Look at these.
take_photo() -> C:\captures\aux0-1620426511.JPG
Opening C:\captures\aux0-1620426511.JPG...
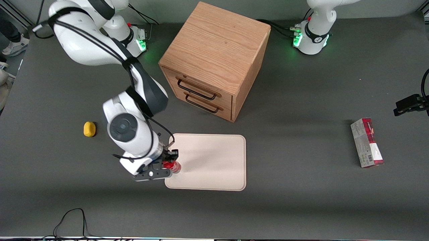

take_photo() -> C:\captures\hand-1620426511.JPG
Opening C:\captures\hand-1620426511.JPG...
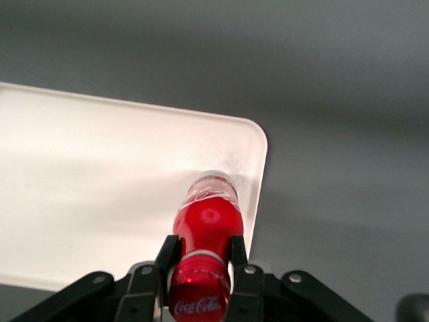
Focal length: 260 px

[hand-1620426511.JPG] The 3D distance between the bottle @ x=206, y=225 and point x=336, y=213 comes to 0.256 m.
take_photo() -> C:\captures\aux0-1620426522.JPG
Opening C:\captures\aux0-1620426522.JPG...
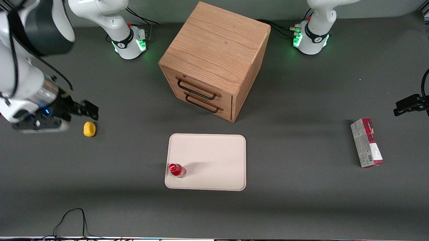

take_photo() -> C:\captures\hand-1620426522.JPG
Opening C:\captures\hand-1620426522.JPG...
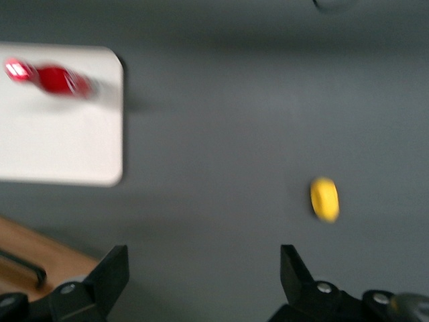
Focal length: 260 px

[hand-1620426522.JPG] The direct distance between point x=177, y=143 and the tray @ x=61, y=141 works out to 0.239 m.
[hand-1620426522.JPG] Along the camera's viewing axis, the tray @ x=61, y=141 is 0.525 m out.
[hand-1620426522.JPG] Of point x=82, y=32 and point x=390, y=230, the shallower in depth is point x=82, y=32.
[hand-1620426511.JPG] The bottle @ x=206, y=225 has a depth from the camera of 0.155 m.
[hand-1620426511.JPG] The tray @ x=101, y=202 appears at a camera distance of 0.339 m.
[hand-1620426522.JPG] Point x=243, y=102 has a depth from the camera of 0.528 m.
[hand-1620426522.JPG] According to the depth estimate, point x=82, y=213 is 0.549 m from the camera.
